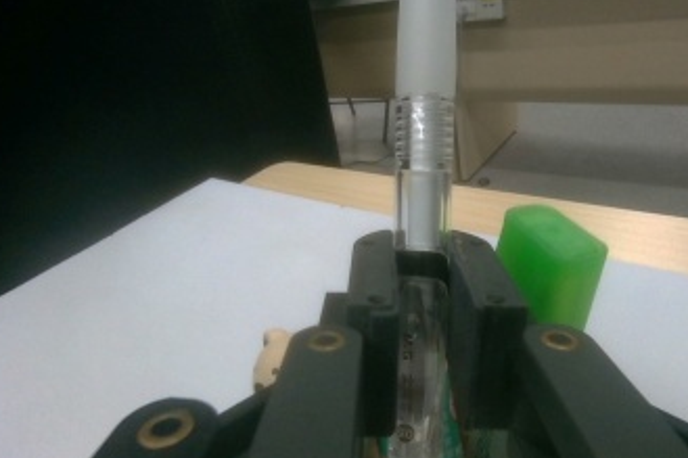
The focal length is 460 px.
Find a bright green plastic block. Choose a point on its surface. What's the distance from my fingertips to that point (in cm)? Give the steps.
Where the fingertips would meet: pixel (413, 273), depth ≈ 11.2 cm
Bright green plastic block: pixel (551, 264), depth ≈ 9.2 cm
Ahead = object depth - fingertip depth = 9.2 - 11.2 = -2.0 cm
Right of the fingertips ≈ 2.6 cm
Down from the fingertips ≈ -0.3 cm
Total distance = sqrt(ahead^2 + right^2 + down^2) = sqrt((-2.0)^2 + 2.6^2 + (-0.3)^2) = 3.3 cm
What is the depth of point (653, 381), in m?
0.207
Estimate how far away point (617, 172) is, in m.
1.647
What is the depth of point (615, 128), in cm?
196.3
